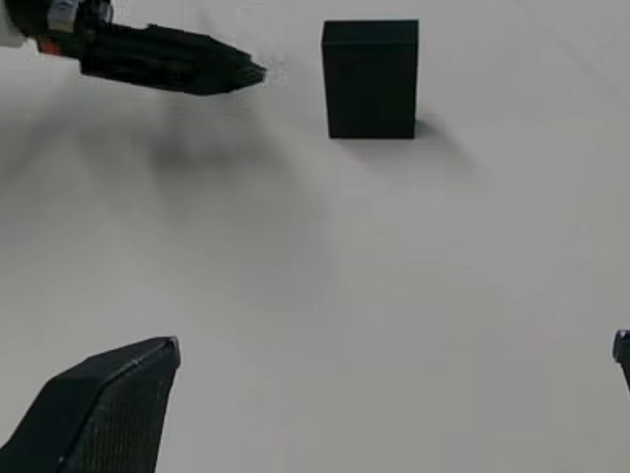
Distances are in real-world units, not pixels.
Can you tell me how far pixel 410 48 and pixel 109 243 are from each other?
0.16 meters

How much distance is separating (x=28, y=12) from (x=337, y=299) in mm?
167

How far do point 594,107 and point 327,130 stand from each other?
137mm

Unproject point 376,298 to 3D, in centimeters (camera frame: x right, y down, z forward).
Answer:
(2.4, 2.5, 25.5)

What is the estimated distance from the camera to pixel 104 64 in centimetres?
28.5

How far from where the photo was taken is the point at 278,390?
0.23m

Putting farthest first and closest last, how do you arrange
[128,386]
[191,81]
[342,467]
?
1. [191,81]
2. [342,467]
3. [128,386]

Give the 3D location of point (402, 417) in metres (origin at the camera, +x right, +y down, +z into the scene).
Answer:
(0.031, 0.063, 0.220)

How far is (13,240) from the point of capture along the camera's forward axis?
30.0 centimetres

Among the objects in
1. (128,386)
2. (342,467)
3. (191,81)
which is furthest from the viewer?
(191,81)

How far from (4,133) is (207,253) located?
151 millimetres

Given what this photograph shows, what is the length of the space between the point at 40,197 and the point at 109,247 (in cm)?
5.3

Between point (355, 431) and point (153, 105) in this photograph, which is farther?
point (153, 105)

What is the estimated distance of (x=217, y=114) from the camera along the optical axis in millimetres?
348

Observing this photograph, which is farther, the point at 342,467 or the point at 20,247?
the point at 20,247

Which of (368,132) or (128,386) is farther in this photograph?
(368,132)

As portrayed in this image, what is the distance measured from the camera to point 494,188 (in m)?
0.30

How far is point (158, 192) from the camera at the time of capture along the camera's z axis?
31.2 cm

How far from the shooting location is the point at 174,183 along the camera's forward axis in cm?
31.6

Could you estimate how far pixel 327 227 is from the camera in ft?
0.94

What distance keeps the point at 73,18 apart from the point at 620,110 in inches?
10.19

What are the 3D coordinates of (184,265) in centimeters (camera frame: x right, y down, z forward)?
(-5.6, 1.3, 28.1)

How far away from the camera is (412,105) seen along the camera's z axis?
0.31 m
